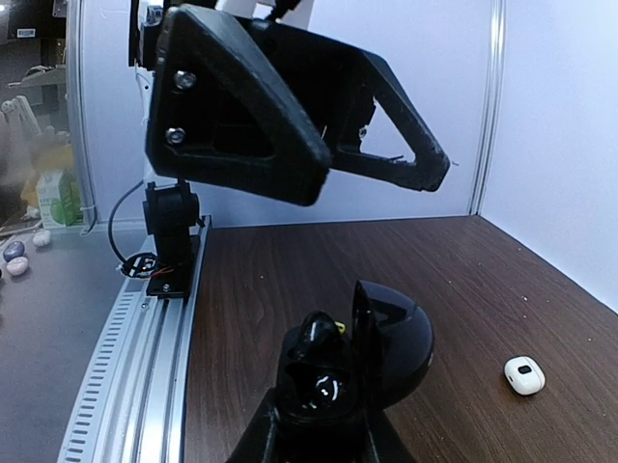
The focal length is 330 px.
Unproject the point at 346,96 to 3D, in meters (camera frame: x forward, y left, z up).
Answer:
(0.153, -0.016, 0.066)

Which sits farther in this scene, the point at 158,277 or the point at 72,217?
the point at 72,217

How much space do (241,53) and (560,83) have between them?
2.511ft

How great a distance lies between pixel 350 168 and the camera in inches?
6.30

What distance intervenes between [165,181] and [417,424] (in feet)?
1.492

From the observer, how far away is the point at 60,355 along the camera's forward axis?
0.308m

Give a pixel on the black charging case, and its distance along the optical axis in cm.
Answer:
(386, 346), 6.7 cm

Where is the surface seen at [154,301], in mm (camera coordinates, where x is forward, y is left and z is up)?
(431, 231, -105)

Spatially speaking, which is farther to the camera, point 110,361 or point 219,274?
point 219,274

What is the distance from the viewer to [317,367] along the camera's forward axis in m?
0.075

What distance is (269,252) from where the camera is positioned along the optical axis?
59.6 centimetres

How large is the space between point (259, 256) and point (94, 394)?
1.205 ft

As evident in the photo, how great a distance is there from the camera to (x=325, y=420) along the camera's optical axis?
0.062m

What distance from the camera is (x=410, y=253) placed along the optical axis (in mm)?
614

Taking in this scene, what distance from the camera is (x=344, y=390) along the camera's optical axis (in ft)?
0.226

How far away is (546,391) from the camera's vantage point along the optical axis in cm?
29.4

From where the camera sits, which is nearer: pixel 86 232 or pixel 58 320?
pixel 58 320

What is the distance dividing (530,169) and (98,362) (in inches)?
35.65
